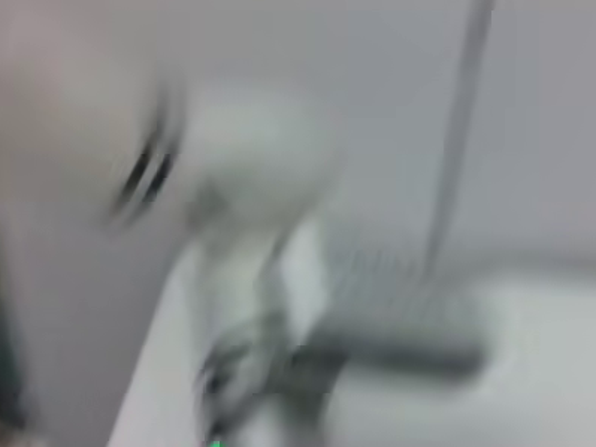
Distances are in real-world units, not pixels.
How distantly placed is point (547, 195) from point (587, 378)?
6.32 inches

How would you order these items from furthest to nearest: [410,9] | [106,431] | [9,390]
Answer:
[9,390], [106,431], [410,9]

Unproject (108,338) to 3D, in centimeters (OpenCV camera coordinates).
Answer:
(-18.0, 11.0, 87.2)

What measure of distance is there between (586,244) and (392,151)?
7.46 inches

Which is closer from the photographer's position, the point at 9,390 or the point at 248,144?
the point at 248,144

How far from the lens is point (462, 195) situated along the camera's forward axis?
745 millimetres

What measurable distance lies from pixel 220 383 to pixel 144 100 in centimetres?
12.6

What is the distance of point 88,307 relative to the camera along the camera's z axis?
0.852 metres

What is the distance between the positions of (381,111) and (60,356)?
409 mm

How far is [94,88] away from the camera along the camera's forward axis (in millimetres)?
380

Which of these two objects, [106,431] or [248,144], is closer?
[248,144]

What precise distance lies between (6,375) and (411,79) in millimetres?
1063

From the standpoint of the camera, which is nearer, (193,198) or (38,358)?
(193,198)

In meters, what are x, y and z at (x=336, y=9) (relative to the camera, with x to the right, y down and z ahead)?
(0.029, -0.154, 0.666)

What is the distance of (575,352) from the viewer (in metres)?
0.681

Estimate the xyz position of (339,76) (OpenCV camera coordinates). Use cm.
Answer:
(3.2, -11.1, 69.4)

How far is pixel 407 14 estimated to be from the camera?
661 mm

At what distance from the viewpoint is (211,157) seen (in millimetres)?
409

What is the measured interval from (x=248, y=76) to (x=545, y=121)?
232 millimetres

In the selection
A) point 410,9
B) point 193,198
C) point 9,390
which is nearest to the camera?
point 193,198

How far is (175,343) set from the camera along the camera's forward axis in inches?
26.94

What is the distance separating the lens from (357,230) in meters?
0.774

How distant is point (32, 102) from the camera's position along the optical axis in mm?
361
